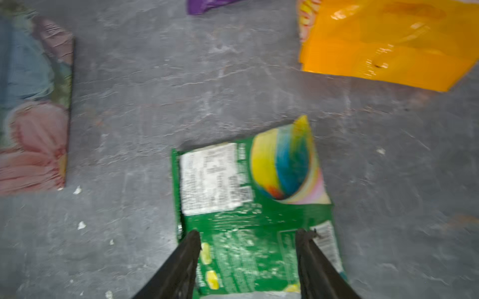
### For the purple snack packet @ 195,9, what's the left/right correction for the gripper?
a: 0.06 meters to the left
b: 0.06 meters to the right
a: 0.06 meters to the left

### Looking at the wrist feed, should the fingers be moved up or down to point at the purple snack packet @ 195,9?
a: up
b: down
a: up

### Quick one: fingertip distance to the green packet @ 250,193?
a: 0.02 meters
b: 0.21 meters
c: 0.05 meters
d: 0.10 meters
c: 0.05 meters

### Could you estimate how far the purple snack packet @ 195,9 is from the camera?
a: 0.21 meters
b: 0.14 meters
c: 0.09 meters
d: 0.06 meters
a: 0.21 meters

